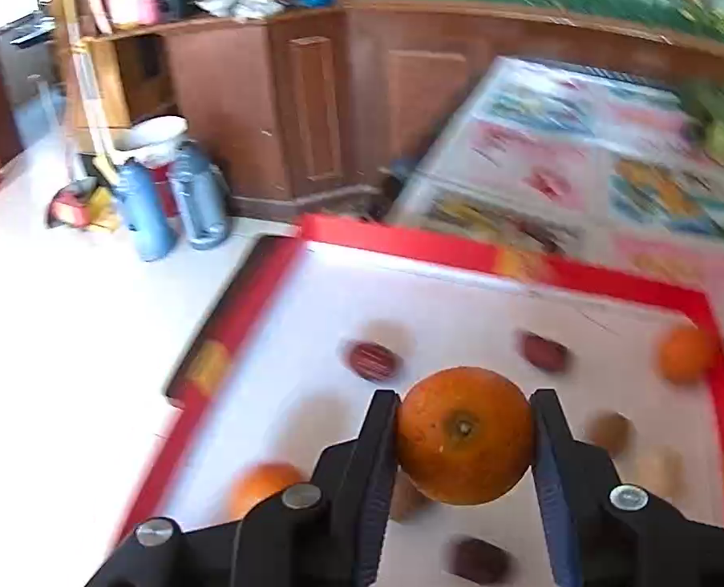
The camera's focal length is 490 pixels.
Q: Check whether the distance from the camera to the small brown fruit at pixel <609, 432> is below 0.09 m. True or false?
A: false
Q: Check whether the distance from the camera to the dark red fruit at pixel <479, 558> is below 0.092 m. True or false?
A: false
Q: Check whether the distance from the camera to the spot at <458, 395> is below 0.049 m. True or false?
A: false
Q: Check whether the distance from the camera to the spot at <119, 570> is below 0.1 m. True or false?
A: true
